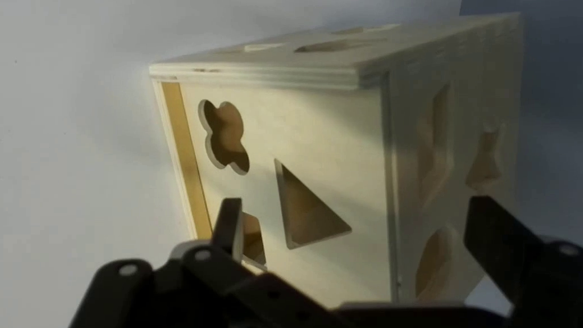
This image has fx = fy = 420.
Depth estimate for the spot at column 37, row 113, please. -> Approximately 0.185 m
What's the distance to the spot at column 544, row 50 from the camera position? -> Approximately 0.411 m
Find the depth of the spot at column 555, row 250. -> Approximately 0.119 m
